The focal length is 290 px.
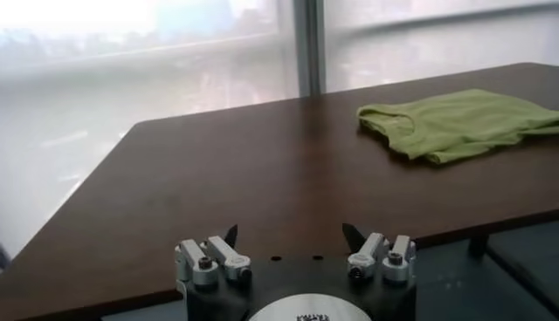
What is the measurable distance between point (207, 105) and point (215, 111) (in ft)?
0.681

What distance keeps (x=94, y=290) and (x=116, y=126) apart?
0.782 m

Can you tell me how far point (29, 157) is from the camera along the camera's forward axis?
936 mm

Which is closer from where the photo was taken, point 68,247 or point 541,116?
point 68,247

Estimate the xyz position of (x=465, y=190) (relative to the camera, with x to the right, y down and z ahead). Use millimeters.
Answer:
(241, 38, 372)

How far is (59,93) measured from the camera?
0.871 metres

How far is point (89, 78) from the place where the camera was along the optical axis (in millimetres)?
866

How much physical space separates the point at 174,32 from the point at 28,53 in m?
0.412

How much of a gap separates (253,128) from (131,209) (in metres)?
0.315

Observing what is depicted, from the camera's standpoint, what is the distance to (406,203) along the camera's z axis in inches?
14.23

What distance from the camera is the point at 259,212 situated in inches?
14.79

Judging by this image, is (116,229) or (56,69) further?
(56,69)

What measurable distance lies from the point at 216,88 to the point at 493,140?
0.764 m

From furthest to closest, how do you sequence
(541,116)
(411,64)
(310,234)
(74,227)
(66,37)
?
(411,64)
(66,37)
(541,116)
(74,227)
(310,234)

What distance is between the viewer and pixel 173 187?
0.453m

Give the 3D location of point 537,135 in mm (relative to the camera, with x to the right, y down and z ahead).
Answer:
(428, -43, 474)

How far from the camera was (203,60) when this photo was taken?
900mm

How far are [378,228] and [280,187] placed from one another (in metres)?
0.152

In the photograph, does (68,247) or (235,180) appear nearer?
(68,247)

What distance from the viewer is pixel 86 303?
0.887 feet

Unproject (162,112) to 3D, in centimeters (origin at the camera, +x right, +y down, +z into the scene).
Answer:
(-38.9, -16.3, 94.4)

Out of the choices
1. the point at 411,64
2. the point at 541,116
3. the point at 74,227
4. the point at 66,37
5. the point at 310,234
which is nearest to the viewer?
the point at 310,234

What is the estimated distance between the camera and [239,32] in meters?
0.883
